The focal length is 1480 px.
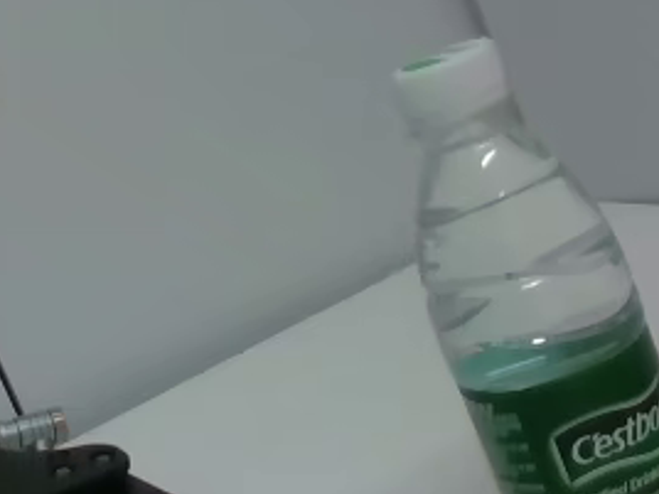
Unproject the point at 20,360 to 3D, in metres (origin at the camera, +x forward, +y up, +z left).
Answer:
(0.851, -0.066, 0.179)

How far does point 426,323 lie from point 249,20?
0.695ft

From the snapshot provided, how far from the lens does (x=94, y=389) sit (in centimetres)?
87.1

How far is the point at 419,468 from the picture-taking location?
2.033ft

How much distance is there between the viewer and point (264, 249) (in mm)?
896

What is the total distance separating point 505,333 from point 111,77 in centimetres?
46.4

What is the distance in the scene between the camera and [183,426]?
2.573 feet

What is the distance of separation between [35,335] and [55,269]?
0.040 metres

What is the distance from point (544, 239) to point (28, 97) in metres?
0.469

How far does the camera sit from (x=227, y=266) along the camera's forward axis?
0.889 metres

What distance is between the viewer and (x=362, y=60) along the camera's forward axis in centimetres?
90.0

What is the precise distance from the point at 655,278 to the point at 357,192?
0.756 feet

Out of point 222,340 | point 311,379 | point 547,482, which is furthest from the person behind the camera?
point 222,340

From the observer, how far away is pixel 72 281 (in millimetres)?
856

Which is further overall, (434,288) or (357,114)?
(357,114)

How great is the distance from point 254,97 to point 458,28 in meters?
0.136

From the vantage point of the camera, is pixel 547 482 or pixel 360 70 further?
pixel 360 70

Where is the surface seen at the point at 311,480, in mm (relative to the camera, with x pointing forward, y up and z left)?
(651, -102, 8)

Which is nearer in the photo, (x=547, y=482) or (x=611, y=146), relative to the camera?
(x=547, y=482)

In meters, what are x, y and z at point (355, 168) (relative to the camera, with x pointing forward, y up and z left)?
(0.908, 0.048, -0.016)

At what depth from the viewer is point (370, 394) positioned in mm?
725

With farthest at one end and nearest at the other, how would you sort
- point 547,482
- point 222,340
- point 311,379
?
point 222,340 → point 311,379 → point 547,482

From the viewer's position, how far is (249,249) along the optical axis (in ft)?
2.927
